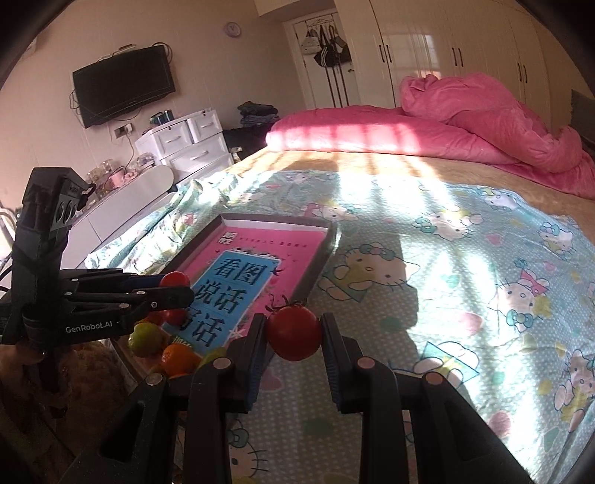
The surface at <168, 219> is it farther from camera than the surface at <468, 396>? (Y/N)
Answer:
Y
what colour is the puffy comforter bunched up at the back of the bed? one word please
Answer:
pink
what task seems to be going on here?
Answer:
a gripper seems to be picking up or placing small round fruits or tomatoes at a tray on the bed.
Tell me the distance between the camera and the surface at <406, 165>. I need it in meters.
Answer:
~0.497m
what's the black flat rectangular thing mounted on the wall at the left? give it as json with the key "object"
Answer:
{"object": "tv"}
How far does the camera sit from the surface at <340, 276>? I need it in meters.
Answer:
~0.279m
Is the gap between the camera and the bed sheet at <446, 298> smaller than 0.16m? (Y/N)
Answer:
N
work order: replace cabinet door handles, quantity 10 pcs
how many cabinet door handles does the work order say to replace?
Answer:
the work order says to replace 10 pcs.
